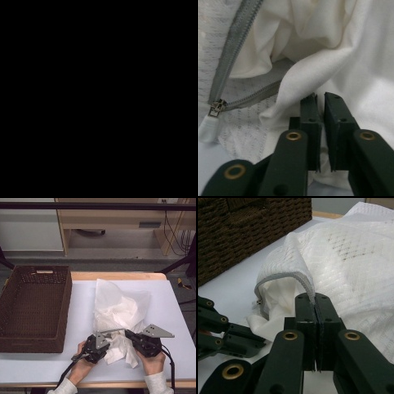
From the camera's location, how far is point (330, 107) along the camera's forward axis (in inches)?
3.43

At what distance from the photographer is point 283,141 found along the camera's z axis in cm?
6.6

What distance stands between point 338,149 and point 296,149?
0.071 feet

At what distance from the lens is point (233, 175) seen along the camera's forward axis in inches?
2.12

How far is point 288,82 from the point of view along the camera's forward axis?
3.55 inches

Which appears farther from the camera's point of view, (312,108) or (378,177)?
(312,108)

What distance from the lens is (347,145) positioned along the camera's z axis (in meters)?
0.074

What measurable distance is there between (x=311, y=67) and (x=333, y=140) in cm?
3.7

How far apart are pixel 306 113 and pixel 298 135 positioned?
0.050 feet

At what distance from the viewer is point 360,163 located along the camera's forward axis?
0.059 meters

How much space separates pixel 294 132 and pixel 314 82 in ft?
0.098

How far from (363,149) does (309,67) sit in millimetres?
47

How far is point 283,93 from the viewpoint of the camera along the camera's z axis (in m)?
0.091

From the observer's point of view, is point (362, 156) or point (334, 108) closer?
point (362, 156)

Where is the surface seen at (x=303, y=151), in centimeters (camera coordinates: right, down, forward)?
(0.3, 1.8, 6.1)

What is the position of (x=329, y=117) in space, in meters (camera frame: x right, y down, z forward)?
(0.016, 0.009, 0.085)

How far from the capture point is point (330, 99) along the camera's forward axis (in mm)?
93

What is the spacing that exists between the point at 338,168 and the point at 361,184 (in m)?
0.014

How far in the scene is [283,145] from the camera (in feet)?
0.211

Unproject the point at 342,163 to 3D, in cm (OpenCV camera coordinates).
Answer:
(2.0, 2.8, 7.6)
